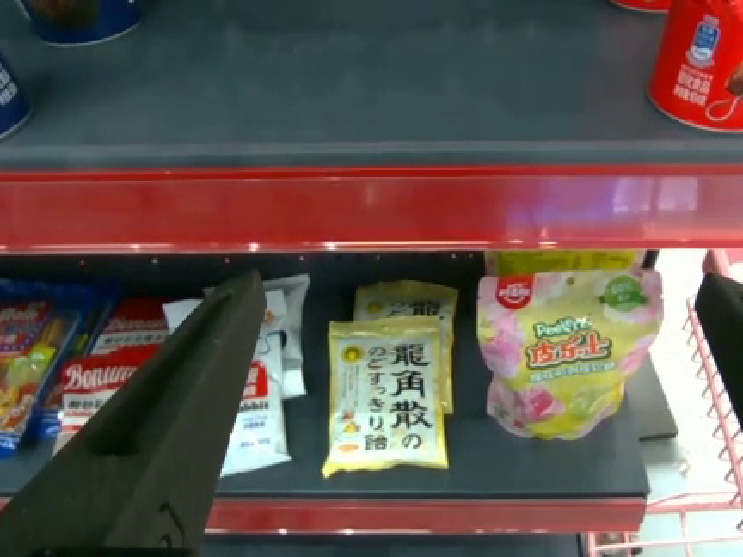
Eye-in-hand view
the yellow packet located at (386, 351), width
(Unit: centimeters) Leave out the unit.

12.5

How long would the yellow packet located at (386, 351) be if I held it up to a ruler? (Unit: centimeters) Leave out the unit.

17.7

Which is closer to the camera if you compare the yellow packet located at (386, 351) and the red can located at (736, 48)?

red can

